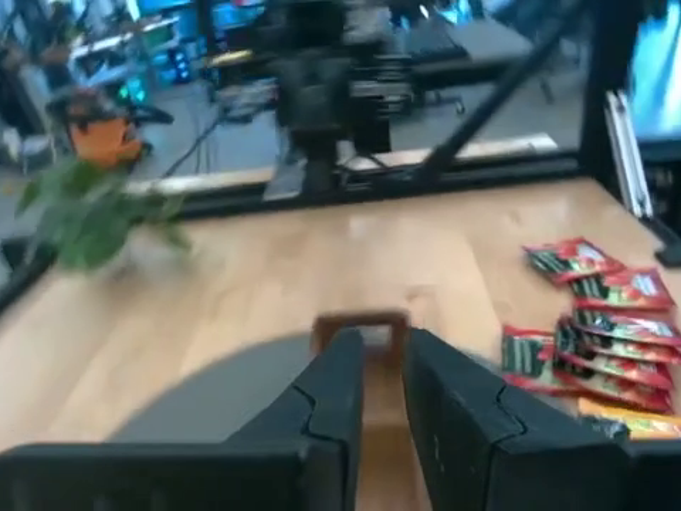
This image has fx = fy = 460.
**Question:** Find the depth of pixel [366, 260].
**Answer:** It's roughly 49.5cm from the lens.

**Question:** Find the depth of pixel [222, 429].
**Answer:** It's roughly 32.5cm from the lens.

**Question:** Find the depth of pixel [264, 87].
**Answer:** It's roughly 42.2cm from the lens.

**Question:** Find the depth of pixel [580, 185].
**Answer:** It's roughly 59.0cm from the lens.

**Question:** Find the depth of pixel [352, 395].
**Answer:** It's roughly 7.2cm from the lens.

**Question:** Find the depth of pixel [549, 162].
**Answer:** It's roughly 62.5cm from the lens.

